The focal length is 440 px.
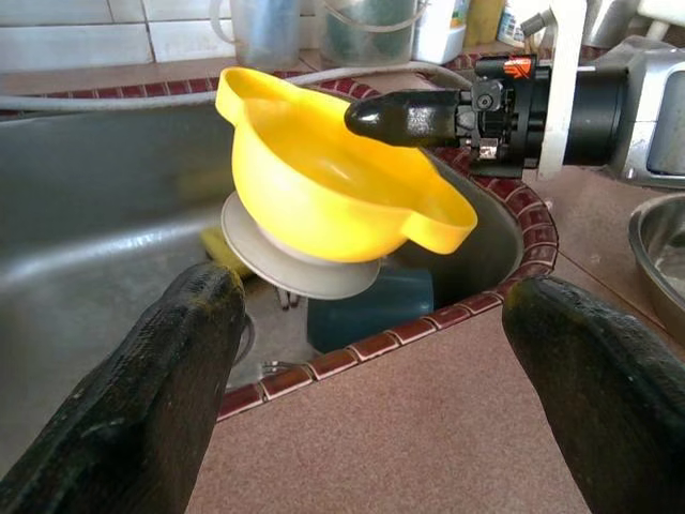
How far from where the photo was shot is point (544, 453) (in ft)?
0.48

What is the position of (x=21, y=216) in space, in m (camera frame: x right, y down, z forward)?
(-0.283, -0.031, 0.376)

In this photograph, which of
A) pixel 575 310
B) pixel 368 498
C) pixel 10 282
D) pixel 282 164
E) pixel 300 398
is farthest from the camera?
pixel 10 282

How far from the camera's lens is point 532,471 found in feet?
0.47

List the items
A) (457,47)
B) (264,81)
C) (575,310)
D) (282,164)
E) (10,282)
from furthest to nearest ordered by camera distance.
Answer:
1. (457,47)
2. (10,282)
3. (264,81)
4. (282,164)
5. (575,310)

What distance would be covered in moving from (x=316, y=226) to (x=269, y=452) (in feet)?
0.32

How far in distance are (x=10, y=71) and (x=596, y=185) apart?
0.50 metres

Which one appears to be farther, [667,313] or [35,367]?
[35,367]

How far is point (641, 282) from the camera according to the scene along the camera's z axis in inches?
8.33

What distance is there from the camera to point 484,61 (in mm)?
206

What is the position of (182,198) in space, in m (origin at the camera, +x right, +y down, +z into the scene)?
(-0.167, -0.055, 0.442)

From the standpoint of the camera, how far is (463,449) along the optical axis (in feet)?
0.48

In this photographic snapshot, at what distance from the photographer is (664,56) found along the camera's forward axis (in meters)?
0.18

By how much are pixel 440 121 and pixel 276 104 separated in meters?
0.09

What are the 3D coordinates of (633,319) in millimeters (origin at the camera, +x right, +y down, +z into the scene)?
(50, 12, 74)

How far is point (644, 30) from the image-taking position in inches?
25.17

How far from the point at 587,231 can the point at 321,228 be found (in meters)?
0.16

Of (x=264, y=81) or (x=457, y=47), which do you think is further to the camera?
(x=457, y=47)

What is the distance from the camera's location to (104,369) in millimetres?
64

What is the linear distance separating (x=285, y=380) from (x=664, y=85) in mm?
199

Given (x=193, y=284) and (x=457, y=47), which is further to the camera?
(x=457, y=47)

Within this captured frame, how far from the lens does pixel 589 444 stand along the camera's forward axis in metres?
0.07

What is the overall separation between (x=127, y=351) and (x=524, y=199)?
0.888ft
